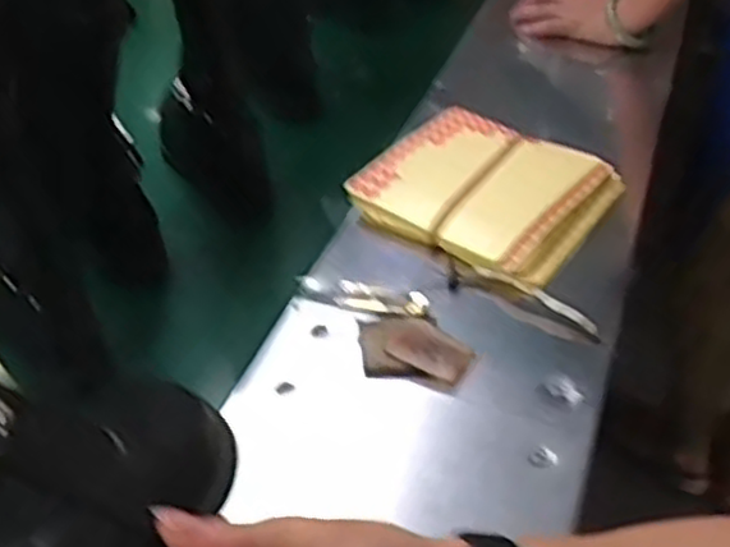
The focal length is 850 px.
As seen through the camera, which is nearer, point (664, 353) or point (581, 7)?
point (581, 7)

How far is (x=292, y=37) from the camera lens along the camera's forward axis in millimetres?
882

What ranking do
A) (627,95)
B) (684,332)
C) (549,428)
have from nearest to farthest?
(549,428)
(627,95)
(684,332)

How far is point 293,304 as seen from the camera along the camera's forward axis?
2.182 feet

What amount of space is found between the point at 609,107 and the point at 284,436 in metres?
0.747

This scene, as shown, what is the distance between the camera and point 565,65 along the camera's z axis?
105.7 centimetres

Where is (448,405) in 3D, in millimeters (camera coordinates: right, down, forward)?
(58, 92, 590)

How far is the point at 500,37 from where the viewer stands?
3.683 feet

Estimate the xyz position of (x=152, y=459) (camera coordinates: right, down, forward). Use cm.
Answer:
(-8.0, 7.0, 32.7)

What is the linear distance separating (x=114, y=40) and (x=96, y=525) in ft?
1.370

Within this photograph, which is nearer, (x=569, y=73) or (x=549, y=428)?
(x=549, y=428)

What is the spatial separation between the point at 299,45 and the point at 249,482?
0.500 meters

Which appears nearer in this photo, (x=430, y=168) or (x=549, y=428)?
(x=549, y=428)

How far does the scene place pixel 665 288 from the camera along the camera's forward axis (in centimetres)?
124.5

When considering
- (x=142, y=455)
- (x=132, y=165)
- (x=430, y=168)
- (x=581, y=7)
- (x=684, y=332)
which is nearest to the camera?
(x=142, y=455)

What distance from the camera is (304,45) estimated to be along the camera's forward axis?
89.6cm

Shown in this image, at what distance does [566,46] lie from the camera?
3.367ft

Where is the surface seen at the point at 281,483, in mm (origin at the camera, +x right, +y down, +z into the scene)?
(-54, 137, 559)

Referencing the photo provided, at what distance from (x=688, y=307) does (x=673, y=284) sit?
0.239 feet

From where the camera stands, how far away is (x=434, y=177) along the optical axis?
77.6 centimetres

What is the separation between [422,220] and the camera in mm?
735

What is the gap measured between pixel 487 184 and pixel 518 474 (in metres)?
0.278

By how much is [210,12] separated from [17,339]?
0.303 meters
